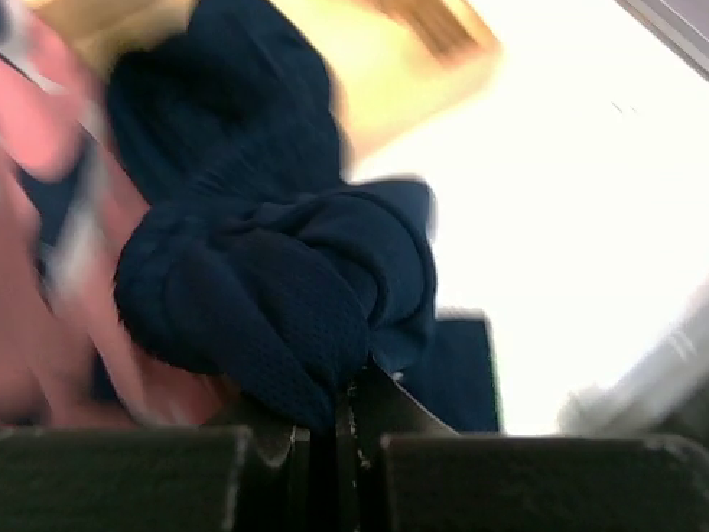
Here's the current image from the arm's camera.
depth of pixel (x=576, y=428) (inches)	14.7
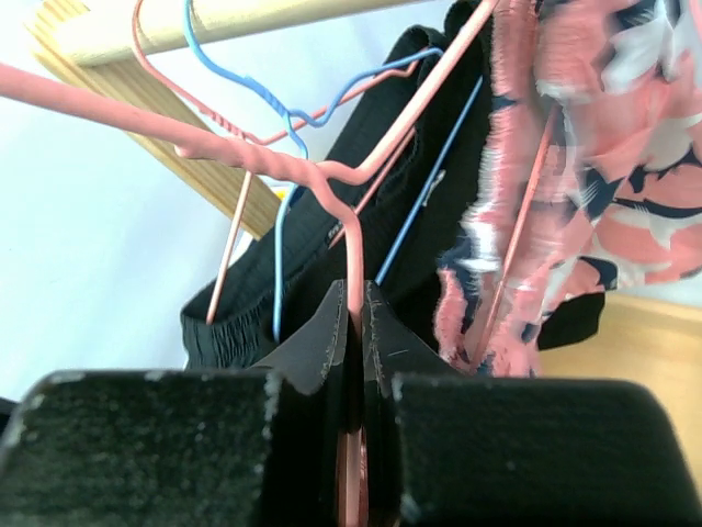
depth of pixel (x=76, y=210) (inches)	28.8
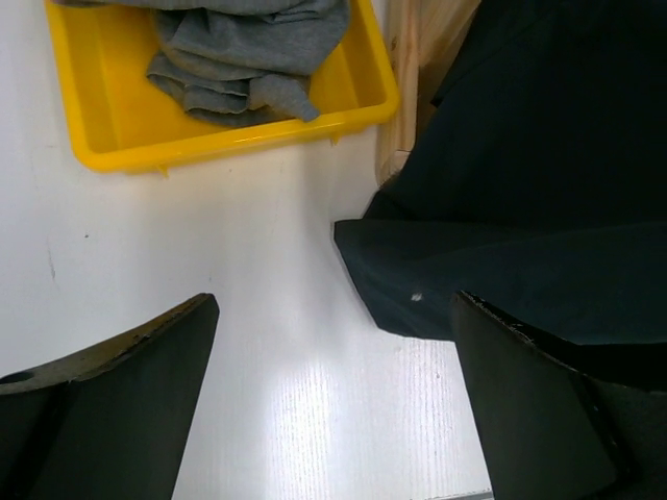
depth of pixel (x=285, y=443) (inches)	12.7
